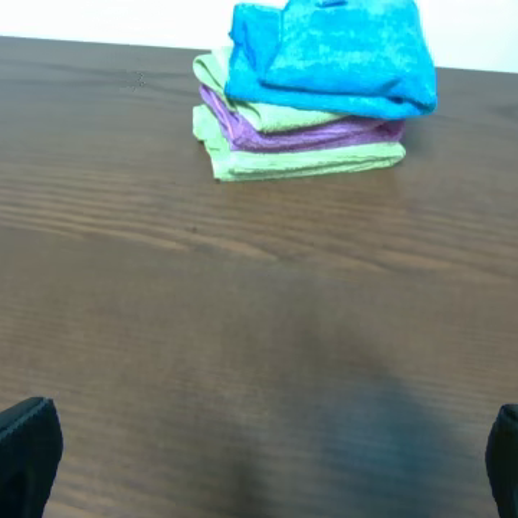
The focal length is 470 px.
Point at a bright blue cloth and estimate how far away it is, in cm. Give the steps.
Position in the image: (333, 58)
Edges: (230, 59), (430, 59)
Apparent span = 430 - 230 = 200 px
Physical span ~ 14.4 cm
Distance from the camera = focal length * physical span / apparent span = 470 * 14.4 / 200 = 33.8 cm
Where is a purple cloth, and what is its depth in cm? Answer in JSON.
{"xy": [351, 130], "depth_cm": 36.0}
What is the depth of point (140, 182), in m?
0.375
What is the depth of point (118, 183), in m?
0.373
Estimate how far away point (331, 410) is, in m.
0.239
